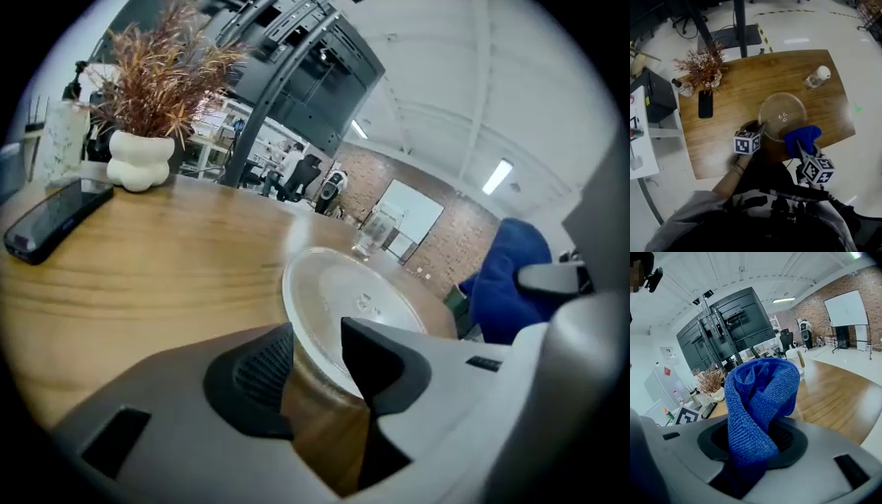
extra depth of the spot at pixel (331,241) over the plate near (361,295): 15.4 cm
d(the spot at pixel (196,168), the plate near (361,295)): 247.0 cm
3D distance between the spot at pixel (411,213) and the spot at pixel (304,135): 279.9 cm
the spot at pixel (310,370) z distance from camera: 9.5 cm
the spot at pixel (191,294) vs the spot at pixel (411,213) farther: The spot at pixel (411,213)
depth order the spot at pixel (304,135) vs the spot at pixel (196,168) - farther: The spot at pixel (196,168)
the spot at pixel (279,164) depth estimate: 245.8 cm
